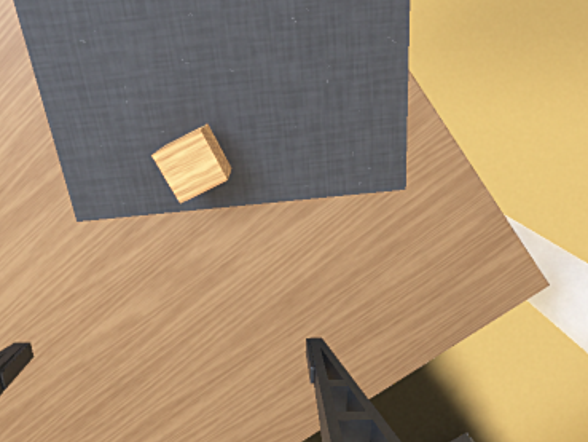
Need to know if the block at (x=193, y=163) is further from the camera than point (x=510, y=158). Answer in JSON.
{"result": false}

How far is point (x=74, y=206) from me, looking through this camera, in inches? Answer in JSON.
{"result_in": 14.4}

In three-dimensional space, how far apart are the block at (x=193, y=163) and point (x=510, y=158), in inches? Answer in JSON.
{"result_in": 44.8}

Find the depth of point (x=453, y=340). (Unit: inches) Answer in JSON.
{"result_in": 17.4}

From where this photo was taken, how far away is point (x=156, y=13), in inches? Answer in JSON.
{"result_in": 12.6}

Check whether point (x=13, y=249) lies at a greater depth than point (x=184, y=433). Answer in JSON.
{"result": false}

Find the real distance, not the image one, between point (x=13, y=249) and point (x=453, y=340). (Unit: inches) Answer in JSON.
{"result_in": 17.7}

